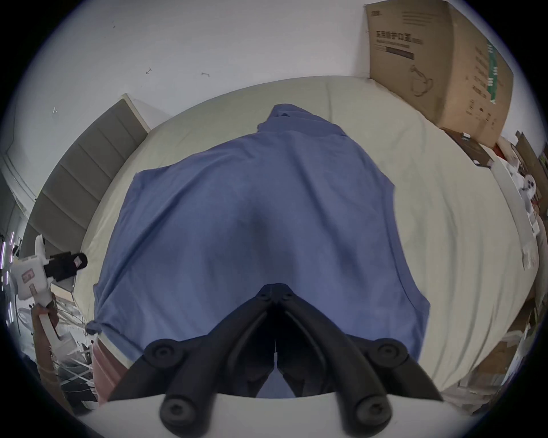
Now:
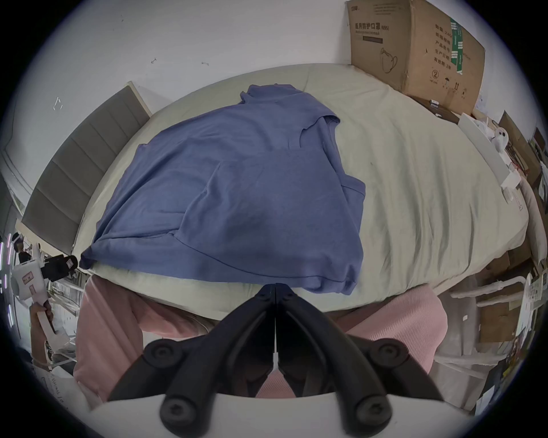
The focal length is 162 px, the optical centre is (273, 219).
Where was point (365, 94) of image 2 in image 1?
[405, 133]
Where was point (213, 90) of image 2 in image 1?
[214, 108]
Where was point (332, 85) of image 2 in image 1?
[364, 114]
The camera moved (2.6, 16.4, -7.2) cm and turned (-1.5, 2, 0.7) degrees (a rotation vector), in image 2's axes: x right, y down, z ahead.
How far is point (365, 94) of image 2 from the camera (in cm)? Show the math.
In image 1: (405, 133)
Lens distortion: too large to triangulate
Estimated depth ≈ 34.4 cm
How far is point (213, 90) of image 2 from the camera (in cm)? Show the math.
In image 1: (214, 108)
Lens distortion: too large to triangulate
Estimated depth ≈ 62.2 cm
